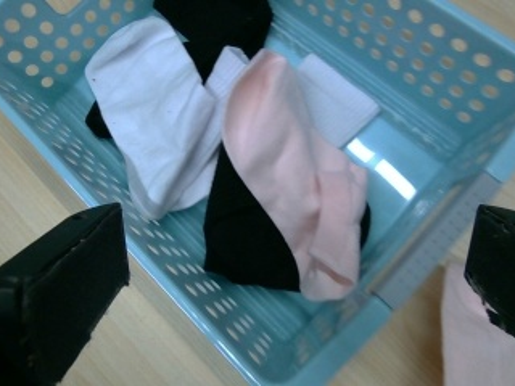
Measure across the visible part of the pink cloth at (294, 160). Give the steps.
True size ≈ 14.1 cm
Edge pixels: (246, 70), (357, 275)
Apparent size = √((357 − 246)² + (275 − 70)²) = 233 px
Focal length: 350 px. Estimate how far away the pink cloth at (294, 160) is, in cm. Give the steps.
Distance from the camera = focal length × true size / apparent size = 350 × 14.1 / 233 = 21.2 cm
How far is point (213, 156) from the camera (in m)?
0.244
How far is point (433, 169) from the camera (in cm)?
24.7
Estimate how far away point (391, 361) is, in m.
0.223
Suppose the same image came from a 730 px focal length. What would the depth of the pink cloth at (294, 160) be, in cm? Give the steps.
Distance from the camera = focal length × true size / apparent size = 730 × 14.1 / 233 = 44.2 cm
